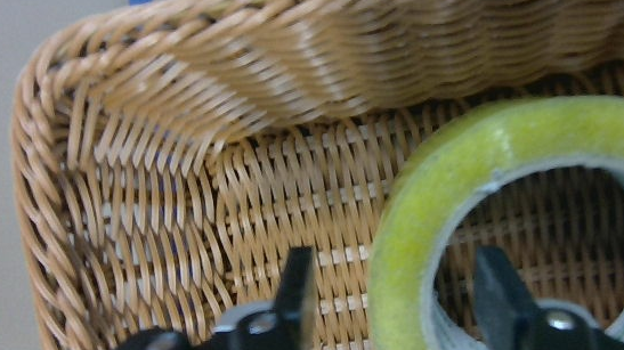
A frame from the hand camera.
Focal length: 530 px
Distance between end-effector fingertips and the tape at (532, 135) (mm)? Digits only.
58
